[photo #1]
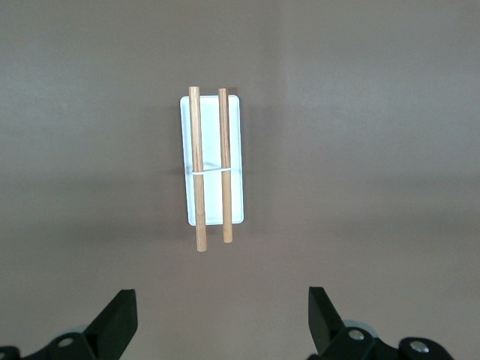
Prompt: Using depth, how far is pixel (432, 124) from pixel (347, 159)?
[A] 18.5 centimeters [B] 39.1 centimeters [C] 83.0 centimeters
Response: [A]

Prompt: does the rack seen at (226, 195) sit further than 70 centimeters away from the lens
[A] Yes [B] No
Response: [B]

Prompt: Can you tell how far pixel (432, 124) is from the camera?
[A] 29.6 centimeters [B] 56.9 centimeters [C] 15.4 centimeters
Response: [B]

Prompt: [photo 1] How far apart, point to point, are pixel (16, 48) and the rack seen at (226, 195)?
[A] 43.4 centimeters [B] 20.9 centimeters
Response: [A]

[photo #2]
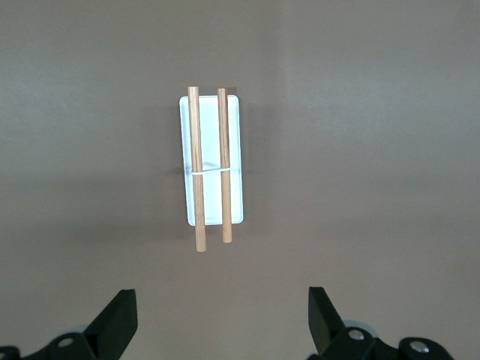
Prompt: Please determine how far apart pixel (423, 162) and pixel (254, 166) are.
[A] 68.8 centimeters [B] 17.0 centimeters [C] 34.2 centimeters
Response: [C]

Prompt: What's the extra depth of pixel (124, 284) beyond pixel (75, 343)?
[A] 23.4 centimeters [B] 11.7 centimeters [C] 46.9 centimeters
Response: [C]

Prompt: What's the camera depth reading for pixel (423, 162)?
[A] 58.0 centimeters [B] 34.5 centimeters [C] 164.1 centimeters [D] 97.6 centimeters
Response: [A]

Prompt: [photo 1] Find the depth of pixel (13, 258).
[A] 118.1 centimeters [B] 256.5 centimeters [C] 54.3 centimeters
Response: [C]

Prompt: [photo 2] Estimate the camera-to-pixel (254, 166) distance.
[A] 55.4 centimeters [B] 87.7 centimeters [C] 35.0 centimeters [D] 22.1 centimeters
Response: [A]

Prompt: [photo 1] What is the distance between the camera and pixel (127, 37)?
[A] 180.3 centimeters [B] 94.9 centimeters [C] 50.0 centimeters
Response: [C]

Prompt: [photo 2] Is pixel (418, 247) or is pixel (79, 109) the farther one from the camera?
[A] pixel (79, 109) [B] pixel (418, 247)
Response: [B]

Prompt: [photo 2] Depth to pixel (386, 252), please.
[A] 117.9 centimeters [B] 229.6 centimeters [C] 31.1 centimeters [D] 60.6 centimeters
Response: [D]

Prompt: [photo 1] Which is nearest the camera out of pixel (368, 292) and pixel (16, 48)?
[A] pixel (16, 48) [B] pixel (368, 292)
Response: [A]

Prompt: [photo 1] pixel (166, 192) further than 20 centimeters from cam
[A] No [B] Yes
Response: [B]

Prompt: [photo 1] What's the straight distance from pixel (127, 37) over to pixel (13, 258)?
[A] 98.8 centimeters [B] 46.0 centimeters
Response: [B]

